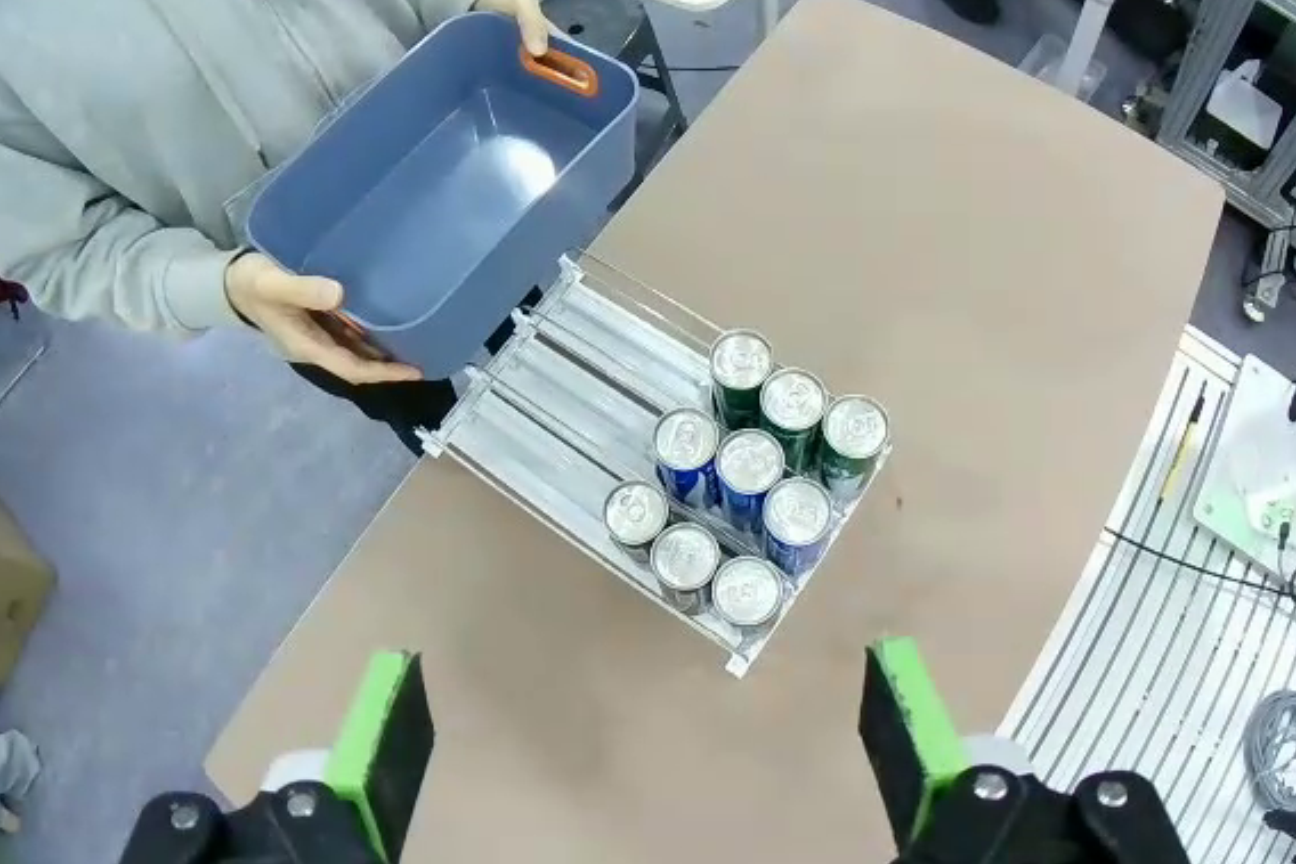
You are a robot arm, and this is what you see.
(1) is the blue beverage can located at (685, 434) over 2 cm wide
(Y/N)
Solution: Y
